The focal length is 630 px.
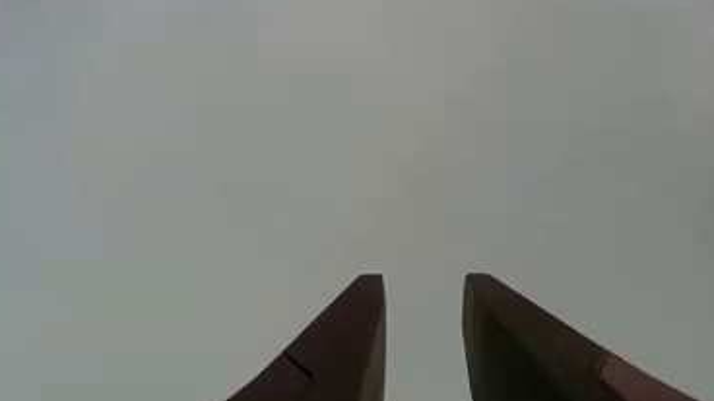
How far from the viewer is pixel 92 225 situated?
280mm

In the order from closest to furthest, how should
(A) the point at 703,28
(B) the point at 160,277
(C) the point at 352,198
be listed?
(B) the point at 160,277, (C) the point at 352,198, (A) the point at 703,28

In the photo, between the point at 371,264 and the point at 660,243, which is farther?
the point at 660,243

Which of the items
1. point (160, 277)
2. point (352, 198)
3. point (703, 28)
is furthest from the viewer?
point (703, 28)

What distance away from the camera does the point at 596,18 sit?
436 mm

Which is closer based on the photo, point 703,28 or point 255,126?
point 255,126

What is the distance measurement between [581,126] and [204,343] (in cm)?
25.3

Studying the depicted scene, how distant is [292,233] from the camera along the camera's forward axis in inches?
11.81

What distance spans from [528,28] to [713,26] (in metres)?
0.164

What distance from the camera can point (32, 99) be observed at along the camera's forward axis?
0.998ft

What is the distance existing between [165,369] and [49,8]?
20.3 centimetres

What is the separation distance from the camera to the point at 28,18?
327 mm

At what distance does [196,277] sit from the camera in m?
0.279

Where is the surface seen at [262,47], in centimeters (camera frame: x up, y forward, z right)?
(8.5, 35.4, -5.2)

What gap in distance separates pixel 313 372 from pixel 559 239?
0.286 metres

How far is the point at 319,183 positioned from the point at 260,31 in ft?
0.336

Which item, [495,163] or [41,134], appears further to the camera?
[495,163]

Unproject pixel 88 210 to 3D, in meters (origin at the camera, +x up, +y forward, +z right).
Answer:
(-0.004, 0.283, -0.119)

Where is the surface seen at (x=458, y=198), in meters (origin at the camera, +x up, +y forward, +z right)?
(0.001, 0.332, 0.054)

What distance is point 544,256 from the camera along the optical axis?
0.325 meters

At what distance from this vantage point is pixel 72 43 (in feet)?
1.068

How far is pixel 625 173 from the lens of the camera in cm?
36.8

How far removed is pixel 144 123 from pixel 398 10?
0.173 meters
